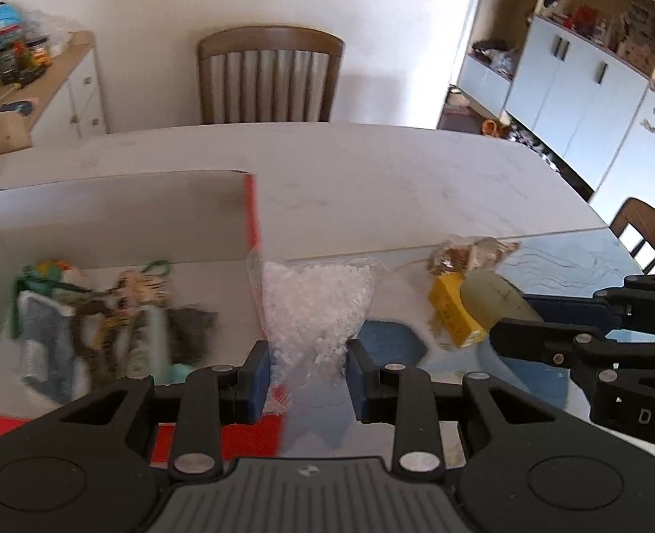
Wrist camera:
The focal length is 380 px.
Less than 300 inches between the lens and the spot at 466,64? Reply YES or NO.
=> YES
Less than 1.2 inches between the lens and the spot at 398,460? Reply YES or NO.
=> NO
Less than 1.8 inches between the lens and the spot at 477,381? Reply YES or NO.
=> NO
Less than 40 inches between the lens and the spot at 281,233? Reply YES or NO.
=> YES
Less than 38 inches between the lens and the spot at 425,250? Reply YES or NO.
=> YES
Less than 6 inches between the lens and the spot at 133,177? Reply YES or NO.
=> NO
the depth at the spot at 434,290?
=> 15.1 inches
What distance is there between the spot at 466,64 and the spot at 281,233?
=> 120.3 inches
